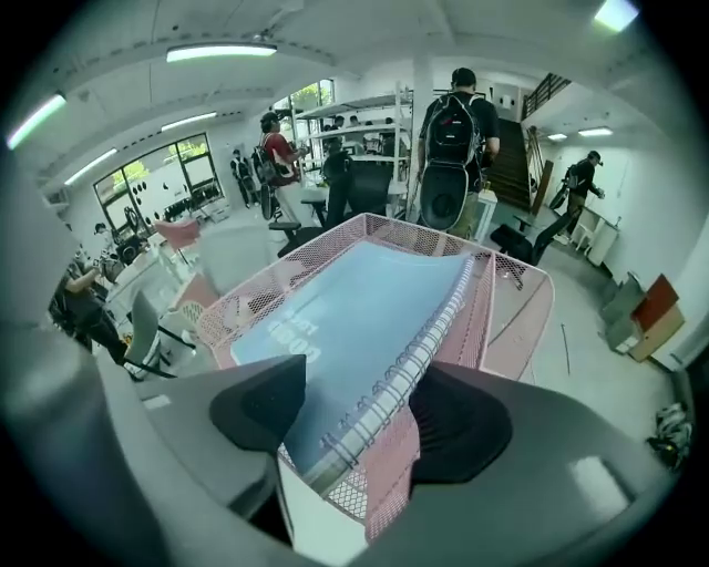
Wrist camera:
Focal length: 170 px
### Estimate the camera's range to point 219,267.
That's 0.75m.

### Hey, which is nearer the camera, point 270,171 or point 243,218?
Point 270,171, by the look of it.

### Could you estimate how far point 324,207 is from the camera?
The camera is 1.53m from point 324,207.

